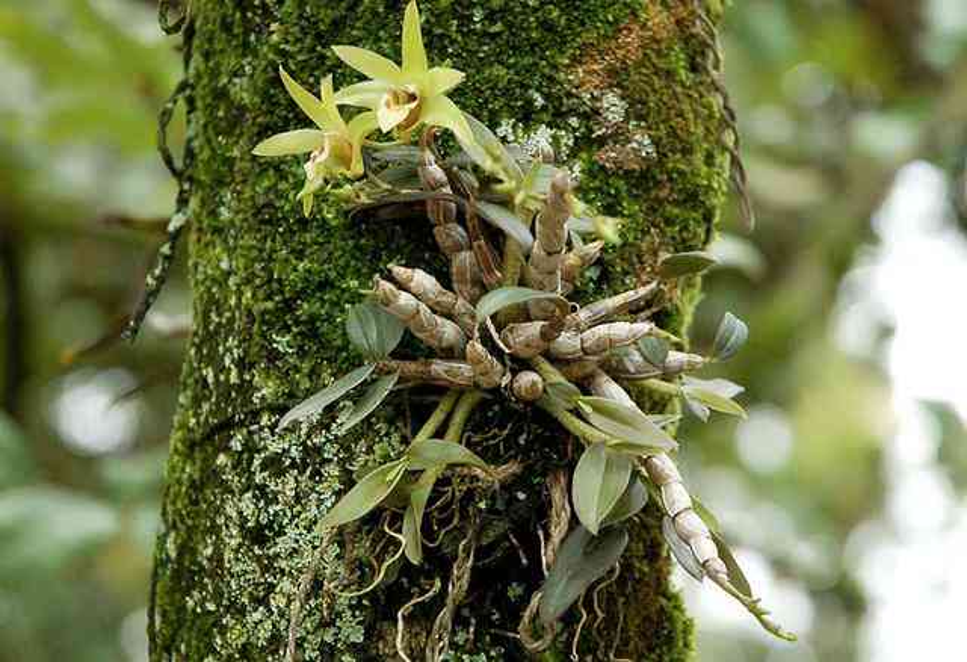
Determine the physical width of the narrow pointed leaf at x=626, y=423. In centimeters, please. Probably around 1.1 cm.
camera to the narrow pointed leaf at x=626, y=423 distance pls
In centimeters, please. Close to 54.2 cm.
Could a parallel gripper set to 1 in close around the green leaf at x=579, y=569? Yes.
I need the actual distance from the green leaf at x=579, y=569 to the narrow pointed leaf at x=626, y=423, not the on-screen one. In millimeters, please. I get 46 mm.
